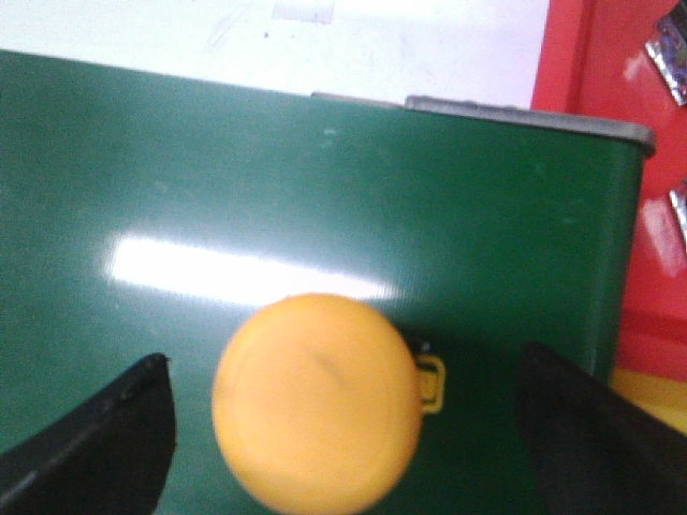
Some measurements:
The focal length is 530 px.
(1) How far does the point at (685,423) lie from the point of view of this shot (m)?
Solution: Depth: 0.209 metres.
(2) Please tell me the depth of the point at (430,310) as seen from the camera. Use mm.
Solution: It's about 166 millimetres away.
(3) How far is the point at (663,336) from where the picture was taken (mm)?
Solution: Around 195 millimetres.
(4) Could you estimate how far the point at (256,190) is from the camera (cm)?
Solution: Roughly 17.9 centimetres from the viewpoint.
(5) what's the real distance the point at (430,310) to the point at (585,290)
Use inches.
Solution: Close to 1.8 inches.
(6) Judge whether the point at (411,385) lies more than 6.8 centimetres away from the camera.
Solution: yep
